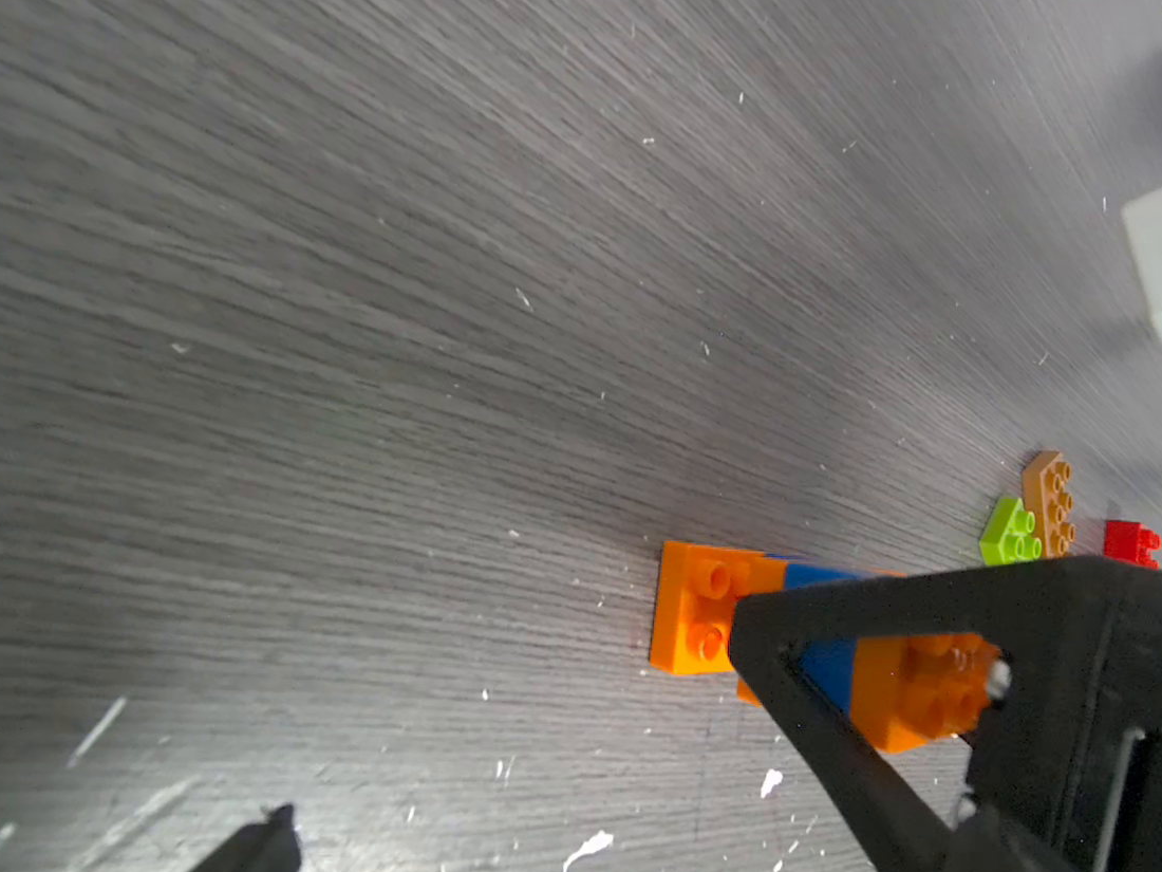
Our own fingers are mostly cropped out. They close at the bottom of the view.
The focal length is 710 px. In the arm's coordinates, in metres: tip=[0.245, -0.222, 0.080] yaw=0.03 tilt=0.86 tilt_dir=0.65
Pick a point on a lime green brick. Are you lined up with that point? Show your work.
Lime green brick: pixel (1008, 529)
Going straight down, the gripper lands at: (382, 731)
Offset right in the picture ≈ 0.304 m
Offset up in the picture ≈ 0.019 m
Picture right, in the arm's axes = (cos(yaw), sin(yaw)) = (cos(0.03), sin(0.03)) = (1.000, 0.030)
Picture up, in the arm's axes = (-sin(yaw), cos(yaw)) = (-0.030, 1.000)
Move = offset right × picture right + offset up × picture up = 0.304 × (1.000, 0.030) + 0.019 × (-0.030, 1.000) = (0.303, 0.028) m
Goal = tip + move = (0.245, -0.222) + (0.303, 0.028) = (0.548, -0.194) m
Length of the move = √(0.303² + 0.028²) = 0.304 m
Lined up (within 0.02 m)? 0.304 ≥ 0.02, so no
